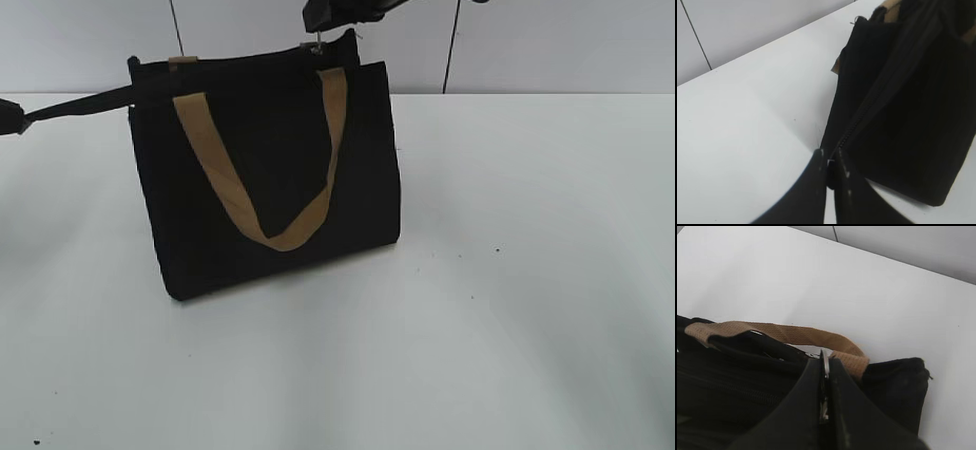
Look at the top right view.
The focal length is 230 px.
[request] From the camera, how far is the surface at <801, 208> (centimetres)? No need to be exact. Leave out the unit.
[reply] 7
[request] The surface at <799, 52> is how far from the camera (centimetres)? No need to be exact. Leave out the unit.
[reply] 47
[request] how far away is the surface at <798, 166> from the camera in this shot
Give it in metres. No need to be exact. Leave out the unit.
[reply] 0.33
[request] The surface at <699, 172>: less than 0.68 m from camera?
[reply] Yep.
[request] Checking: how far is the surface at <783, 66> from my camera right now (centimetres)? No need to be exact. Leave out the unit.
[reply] 44
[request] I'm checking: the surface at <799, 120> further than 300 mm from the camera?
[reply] Yep.
